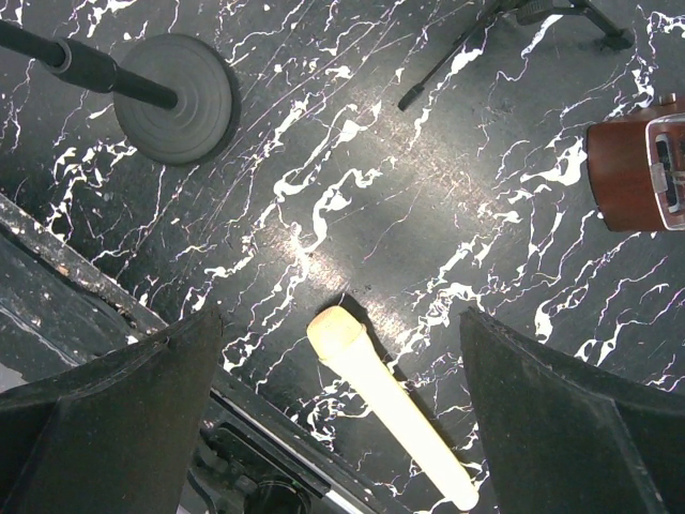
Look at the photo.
what's the forward distance to the cream microphone at (x=338, y=337) from the fingertips along the gripper's axis
Measure in cm. Number only. -> 9.9
